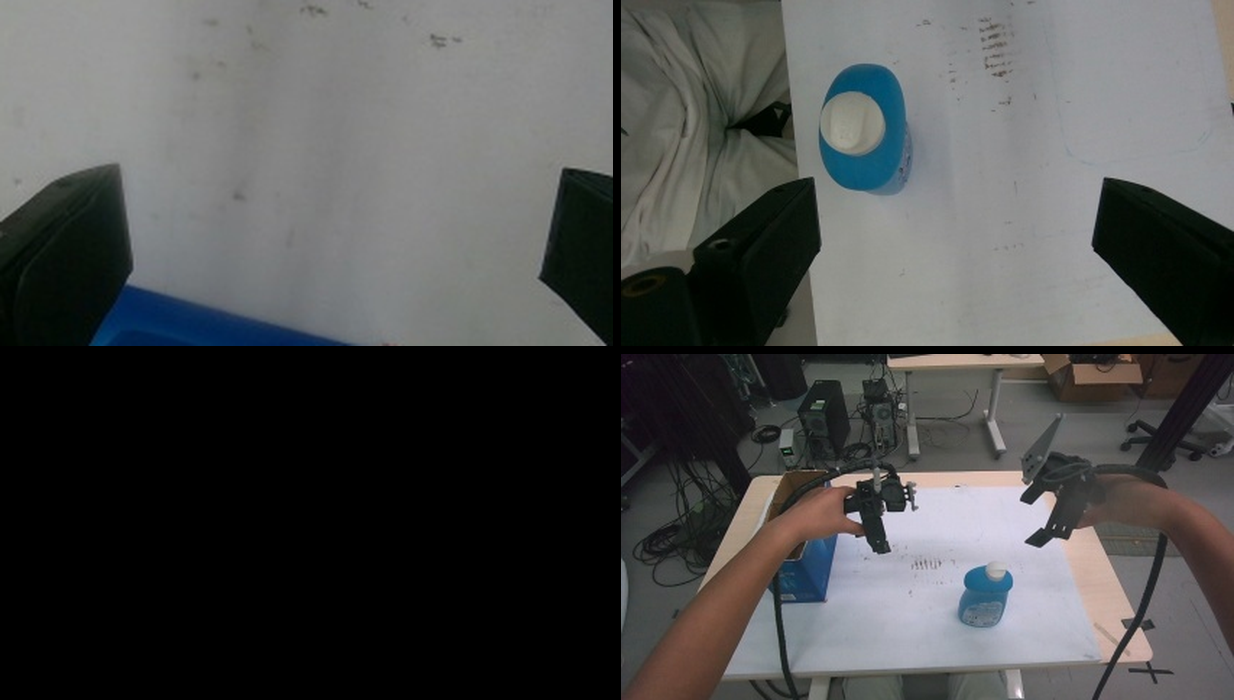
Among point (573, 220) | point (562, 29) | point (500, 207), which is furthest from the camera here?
point (500, 207)

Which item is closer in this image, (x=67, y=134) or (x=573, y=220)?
(x=573, y=220)

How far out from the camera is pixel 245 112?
0.281 meters

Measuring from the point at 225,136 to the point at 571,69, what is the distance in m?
0.190

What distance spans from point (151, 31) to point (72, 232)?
0.229m

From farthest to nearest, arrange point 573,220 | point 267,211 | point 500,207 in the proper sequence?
point 267,211 > point 500,207 > point 573,220

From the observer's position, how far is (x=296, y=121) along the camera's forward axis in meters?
0.278

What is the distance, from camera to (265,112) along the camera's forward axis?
10.98 inches

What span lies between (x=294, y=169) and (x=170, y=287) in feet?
0.387

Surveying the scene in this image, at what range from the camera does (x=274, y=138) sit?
0.282 m

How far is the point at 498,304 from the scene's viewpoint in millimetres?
286

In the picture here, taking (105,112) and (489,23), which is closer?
(489,23)

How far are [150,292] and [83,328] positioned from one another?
254mm

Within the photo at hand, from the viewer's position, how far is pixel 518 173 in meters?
0.267

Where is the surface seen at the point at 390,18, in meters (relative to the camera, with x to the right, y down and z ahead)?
(0.044, -0.082, 0.257)

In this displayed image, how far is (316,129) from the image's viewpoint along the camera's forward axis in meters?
0.277

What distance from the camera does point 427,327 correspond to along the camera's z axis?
11.62 inches

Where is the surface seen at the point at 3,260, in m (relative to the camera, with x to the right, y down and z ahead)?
(-0.040, 0.012, 0.063)

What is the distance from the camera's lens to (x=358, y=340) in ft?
0.996

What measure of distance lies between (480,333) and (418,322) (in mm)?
37

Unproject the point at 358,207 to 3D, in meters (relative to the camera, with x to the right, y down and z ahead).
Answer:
(0.030, 0.020, 0.284)

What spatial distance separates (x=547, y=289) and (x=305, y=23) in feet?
0.668

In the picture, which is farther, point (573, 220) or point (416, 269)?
point (416, 269)
